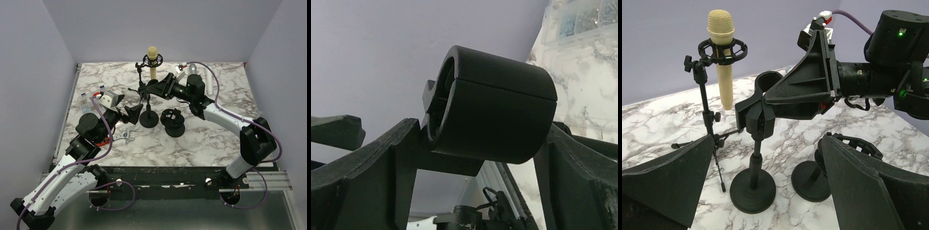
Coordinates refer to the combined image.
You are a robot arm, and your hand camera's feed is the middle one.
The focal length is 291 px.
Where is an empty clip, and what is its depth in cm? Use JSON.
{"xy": [495, 103], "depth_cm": 10.6}
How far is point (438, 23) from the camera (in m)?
0.634
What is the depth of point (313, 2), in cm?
55.4
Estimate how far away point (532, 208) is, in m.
0.524
